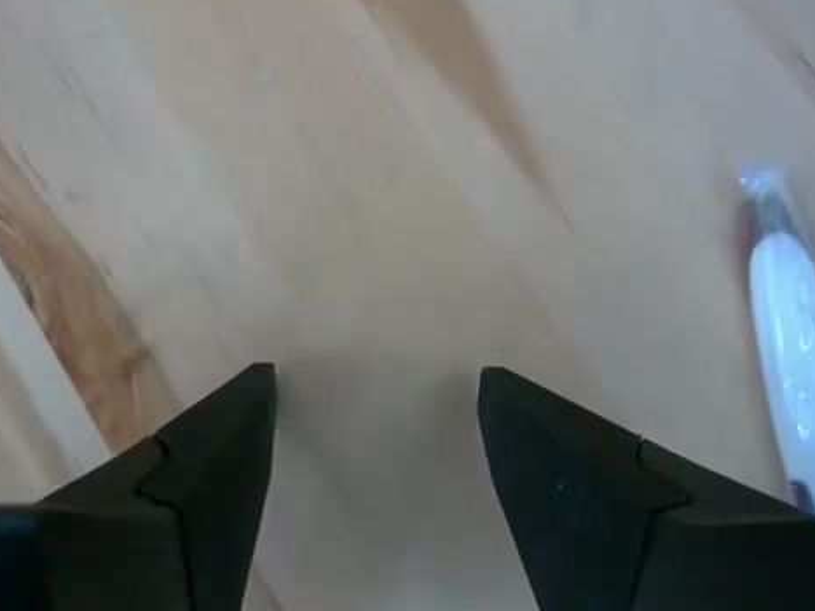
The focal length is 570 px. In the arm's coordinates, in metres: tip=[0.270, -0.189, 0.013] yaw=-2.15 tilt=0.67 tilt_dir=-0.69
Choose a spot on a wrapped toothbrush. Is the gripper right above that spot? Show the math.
Wrapped toothbrush: pixel (805, 376)
Where the gripper would land: (373, 405)
Error right in the picture ≈ 0.089 m
Error up in the picture ≈ 0.005 m
Picture right, in the arm's axes = (cos(yaw), sin(yaw)) = (cos(-2.15), sin(-2.15)) = (-0.547, -0.837)
Picture up, in the arm's axes = (-sin(yaw), cos(yaw)) = (0.837, -0.547)
Move = error right × picture right + error up × picture up = 0.089 × (-0.547, -0.837) + 0.005 × (0.837, -0.547) = (-0.044, -0.077) m
Target = tip + move = (0.270, -0.189) + (-0.044, -0.077) = (0.226, -0.266) m
Length of the move = √((-0.044)² + (-0.077)²) = 0.089 m
Lined up (within 0.02 m)? 0.089 ≥ 0.02, so no
